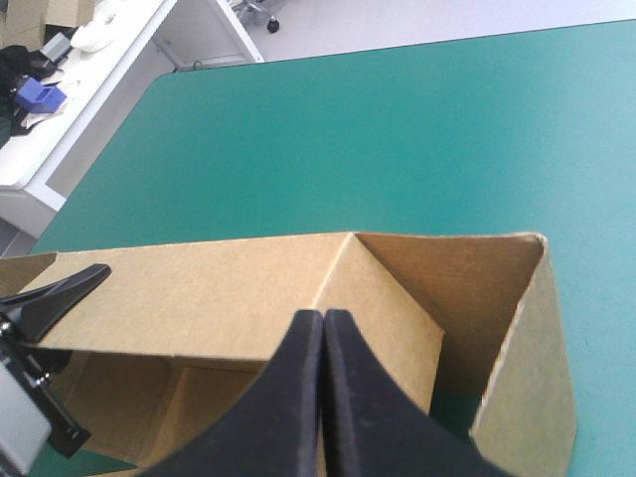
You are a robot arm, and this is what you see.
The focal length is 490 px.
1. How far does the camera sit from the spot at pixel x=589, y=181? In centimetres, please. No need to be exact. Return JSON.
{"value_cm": 44}
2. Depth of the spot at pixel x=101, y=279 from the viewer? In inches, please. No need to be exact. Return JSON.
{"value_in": 14}
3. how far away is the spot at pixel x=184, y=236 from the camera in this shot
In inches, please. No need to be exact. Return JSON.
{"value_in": 25}
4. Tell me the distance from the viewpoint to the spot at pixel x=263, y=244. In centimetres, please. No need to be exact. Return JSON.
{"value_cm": 32}
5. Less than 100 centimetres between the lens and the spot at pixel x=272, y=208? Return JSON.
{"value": true}
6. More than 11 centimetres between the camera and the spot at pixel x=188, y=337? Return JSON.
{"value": true}
